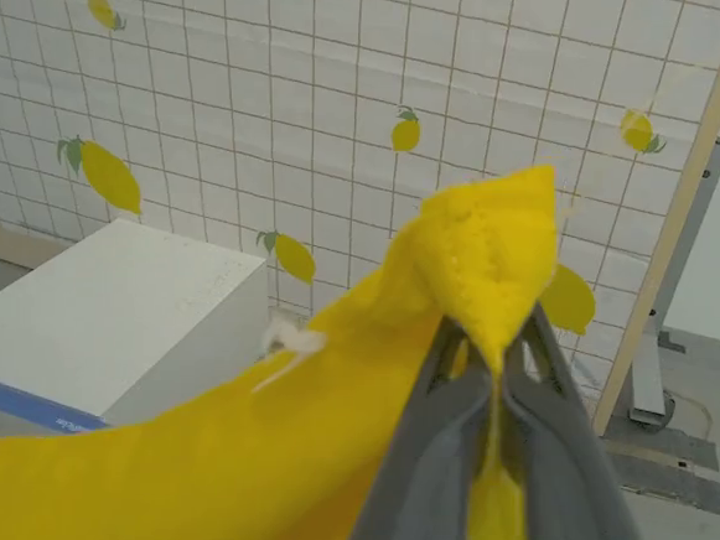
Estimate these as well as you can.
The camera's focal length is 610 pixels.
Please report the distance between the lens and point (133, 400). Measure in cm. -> roughly 64.9cm
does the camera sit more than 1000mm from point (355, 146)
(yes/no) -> no
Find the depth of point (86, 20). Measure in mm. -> roughly 732mm
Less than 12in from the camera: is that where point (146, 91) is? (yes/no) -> no
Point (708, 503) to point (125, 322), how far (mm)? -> roughly 704mm
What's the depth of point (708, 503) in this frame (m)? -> roughly 0.686m
